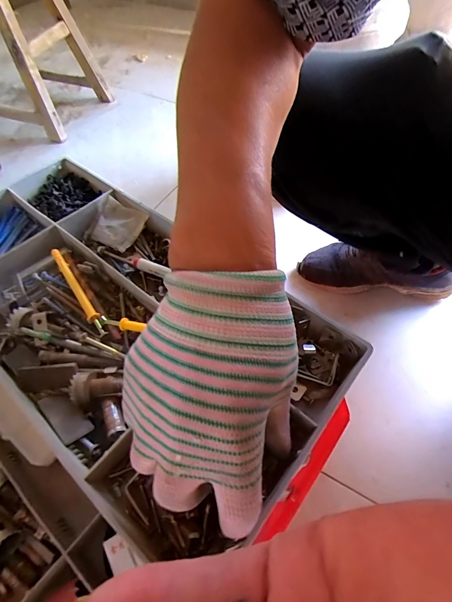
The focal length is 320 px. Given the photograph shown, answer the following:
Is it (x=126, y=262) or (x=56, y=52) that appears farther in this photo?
(x=56, y=52)

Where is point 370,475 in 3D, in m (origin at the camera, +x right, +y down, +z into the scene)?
(0.206, 0.249, 0.455)

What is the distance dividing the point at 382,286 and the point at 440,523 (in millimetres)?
579

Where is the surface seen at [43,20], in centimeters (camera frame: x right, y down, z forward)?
(-91.4, -140.5, 159.9)

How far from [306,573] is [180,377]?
0.303 ft

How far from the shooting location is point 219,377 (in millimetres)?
159

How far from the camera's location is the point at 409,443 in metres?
0.478

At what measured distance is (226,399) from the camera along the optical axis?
0.511 ft

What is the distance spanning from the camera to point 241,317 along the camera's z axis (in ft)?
0.542

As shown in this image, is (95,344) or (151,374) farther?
(95,344)

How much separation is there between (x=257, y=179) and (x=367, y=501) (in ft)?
1.498

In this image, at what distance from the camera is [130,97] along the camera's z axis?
107.4 cm

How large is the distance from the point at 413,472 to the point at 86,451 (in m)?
0.453

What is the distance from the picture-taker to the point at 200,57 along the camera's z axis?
8.06 inches

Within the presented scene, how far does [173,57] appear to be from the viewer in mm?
1316

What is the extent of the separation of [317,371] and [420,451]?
0.329 m

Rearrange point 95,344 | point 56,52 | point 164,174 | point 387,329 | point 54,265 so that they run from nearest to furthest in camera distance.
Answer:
point 95,344, point 54,265, point 387,329, point 164,174, point 56,52

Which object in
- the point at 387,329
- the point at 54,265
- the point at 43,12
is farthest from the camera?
the point at 43,12

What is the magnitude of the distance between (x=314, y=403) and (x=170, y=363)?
0.471 feet

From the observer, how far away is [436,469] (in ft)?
1.502

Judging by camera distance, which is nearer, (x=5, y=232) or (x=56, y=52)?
(x=5, y=232)

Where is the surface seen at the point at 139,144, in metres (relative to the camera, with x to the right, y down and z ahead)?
(-0.260, -0.474, 0.965)

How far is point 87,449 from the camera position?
9.24 inches
